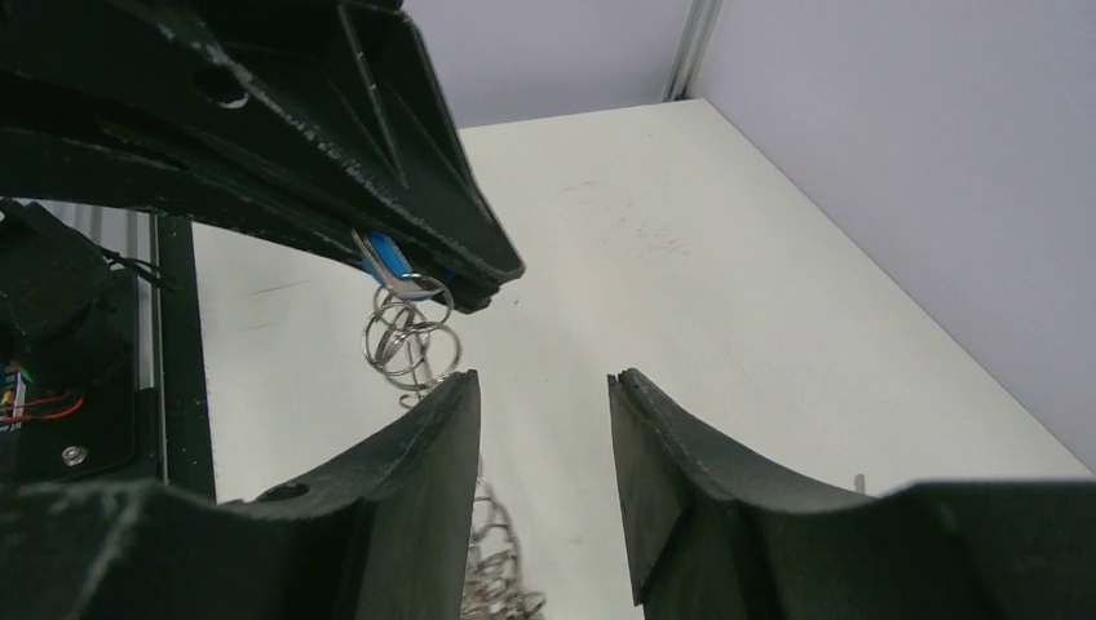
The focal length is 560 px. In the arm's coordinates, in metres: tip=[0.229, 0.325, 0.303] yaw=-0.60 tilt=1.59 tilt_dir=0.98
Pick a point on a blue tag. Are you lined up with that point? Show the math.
Blue tag: pixel (385, 257)
Going straight down, the gripper lands: below the image
Gap right in the image ≈ -0.042 m
Gap up in the image ≈ 0.017 m
Image right, in the arm's axes = (cos(yaw), sin(yaw)) = (cos(-0.60), sin(-0.60)) = (0.825, -0.565)
Image up, in the arm's axes = (-sin(yaw), cos(yaw)) = (0.565, 0.825)
Move = gap right × image right + gap up × image up = -0.042 × (0.825, -0.565) + 0.017 × (0.565, 0.825) = (-0.025, 0.038) m
New position = tip + move = (0.229, 0.325) + (-0.025, 0.038) = (0.204, 0.363) m
Distance to move = √((-0.025)² + 0.038²) = 0.045 m
Lined up (within 0.02 m)? 0.045 ≥ 0.02, so no
